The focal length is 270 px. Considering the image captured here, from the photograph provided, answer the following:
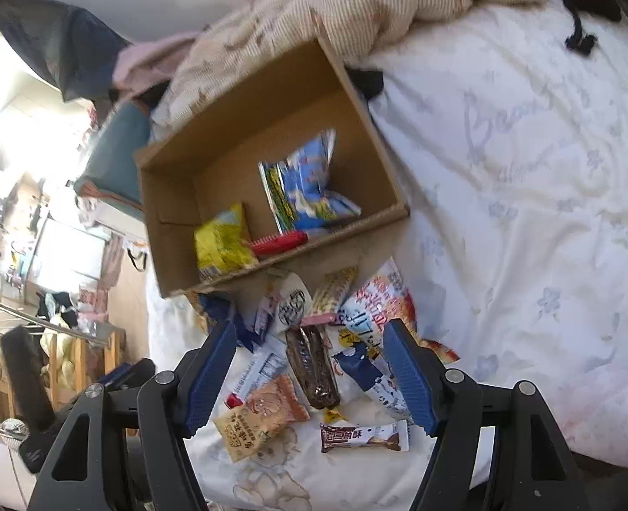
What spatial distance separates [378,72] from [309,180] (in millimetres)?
240

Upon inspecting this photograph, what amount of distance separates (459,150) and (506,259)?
4.84 inches

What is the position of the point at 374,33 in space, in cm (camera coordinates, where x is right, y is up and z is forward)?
(10.1, 36.2, 31.7)

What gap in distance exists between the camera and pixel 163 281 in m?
0.28

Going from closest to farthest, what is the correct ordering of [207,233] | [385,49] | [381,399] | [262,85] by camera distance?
[381,399]
[262,85]
[207,233]
[385,49]

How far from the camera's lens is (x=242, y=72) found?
46.5 centimetres

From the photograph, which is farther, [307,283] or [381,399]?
[307,283]

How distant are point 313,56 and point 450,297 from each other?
258mm

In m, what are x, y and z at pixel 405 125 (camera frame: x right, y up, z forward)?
(0.110, 0.154, 0.278)

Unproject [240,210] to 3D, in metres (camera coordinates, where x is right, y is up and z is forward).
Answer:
(-0.093, 0.056, 0.326)

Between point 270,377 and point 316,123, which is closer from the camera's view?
point 270,377

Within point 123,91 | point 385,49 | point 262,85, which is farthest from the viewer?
point 123,91

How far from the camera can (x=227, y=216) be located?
31.1 cm

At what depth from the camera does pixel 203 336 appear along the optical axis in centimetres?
33.6

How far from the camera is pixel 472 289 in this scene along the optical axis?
0.19m

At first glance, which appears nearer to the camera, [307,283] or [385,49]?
[307,283]

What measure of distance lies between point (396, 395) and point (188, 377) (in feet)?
0.53

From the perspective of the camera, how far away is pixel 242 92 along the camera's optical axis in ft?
0.78

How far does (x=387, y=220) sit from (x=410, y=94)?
0.20m

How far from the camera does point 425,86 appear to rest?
0.28 metres

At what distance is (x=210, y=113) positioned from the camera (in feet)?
0.82

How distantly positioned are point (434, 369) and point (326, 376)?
16.3cm

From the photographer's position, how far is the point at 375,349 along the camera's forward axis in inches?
7.36
